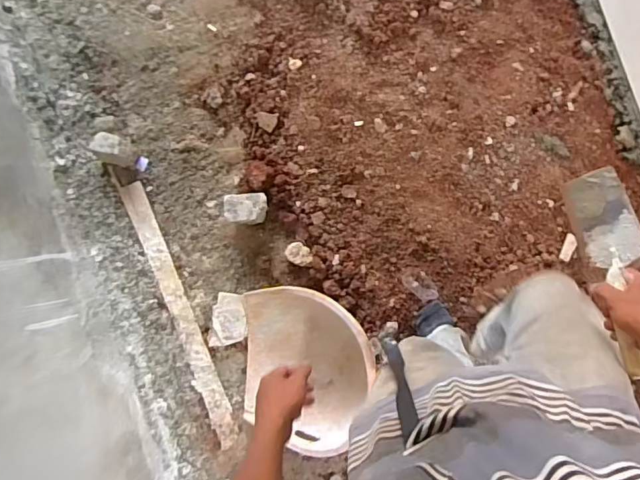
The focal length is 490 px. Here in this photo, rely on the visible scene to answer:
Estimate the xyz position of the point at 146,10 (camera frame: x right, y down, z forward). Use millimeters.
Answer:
(-465, -638, 1419)

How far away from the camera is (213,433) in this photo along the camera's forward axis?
1.43m

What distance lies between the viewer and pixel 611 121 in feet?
3.85

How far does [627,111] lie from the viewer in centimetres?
114.8

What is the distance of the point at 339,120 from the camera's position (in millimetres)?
1326

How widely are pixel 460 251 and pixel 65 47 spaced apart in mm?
1206

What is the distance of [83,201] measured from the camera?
1.42 metres

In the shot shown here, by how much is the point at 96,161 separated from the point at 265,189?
1.577ft

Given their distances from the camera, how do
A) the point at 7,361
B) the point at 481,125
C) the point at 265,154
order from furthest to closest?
the point at 265,154 → the point at 481,125 → the point at 7,361

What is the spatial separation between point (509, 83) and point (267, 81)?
663 mm

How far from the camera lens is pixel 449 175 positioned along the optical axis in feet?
4.16

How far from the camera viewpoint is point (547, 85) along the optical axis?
1.20m

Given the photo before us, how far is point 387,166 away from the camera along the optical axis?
4.298 ft

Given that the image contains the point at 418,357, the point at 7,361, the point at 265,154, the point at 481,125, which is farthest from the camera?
the point at 265,154

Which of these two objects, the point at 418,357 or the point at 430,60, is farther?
the point at 430,60

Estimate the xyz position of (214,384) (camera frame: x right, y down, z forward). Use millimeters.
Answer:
(-275, 391, 1439)

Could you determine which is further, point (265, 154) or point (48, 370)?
point (265, 154)

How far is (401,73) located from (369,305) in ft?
2.06

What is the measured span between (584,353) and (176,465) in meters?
1.15

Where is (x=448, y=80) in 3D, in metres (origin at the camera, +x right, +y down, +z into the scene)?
(0.348, -0.429, 1.258)

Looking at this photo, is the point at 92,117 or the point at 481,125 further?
the point at 92,117

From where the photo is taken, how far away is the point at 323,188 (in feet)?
4.44

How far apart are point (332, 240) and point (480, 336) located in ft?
1.54
